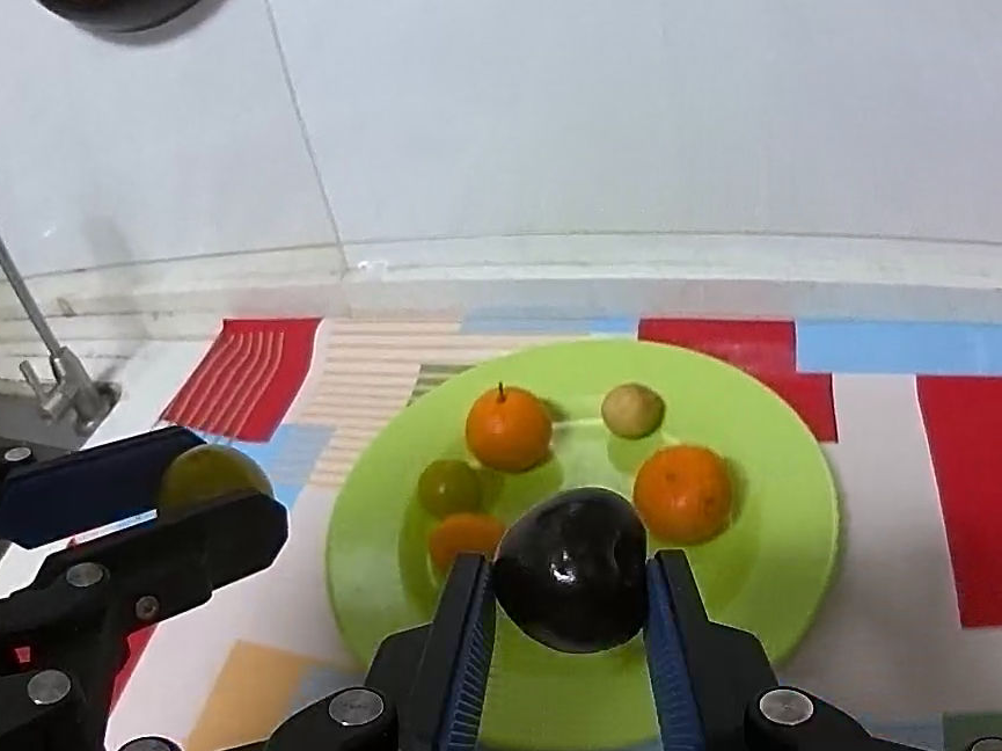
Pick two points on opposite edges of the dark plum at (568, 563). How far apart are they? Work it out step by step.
True size ~ 2.7 cm
Edges: (567, 491), (571, 654)
Size in the image = sqrt((571 - 567)**2 + (654 - 491)**2) = 163 px
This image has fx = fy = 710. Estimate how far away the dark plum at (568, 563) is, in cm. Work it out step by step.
Distance = focal length * true size / size in the image = 710 * 2.7 / 163 = 11.8 cm
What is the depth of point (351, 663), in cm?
26.6
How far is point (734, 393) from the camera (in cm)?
33.2
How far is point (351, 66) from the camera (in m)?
0.344
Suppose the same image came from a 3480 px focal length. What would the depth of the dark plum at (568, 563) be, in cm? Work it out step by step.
Distance = focal length * true size / size in the image = 3480 * 2.7 / 163 = 57.6 cm
